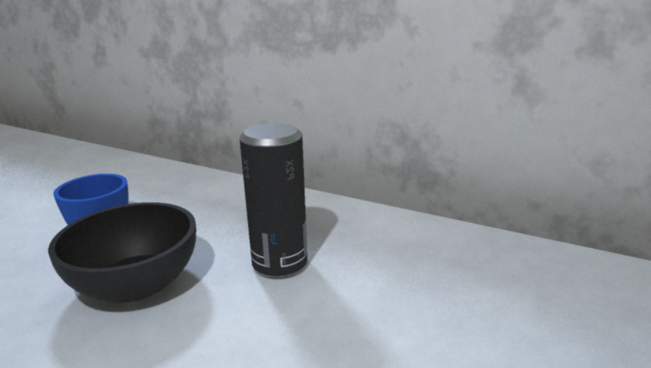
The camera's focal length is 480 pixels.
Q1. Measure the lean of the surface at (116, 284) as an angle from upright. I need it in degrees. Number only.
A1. 13

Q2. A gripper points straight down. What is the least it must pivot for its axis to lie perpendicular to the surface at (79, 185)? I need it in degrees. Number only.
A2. 85

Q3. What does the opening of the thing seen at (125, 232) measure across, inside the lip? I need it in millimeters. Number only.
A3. 109

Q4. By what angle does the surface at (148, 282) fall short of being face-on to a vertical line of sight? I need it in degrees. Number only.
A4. 69

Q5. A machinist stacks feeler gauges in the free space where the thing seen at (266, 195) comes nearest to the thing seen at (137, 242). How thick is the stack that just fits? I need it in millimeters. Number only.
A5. 46

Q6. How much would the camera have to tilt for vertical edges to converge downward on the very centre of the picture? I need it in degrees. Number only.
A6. 66

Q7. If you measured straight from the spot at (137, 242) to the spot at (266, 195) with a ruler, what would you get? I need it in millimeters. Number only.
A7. 157

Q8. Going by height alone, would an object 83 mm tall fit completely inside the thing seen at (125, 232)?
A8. No.

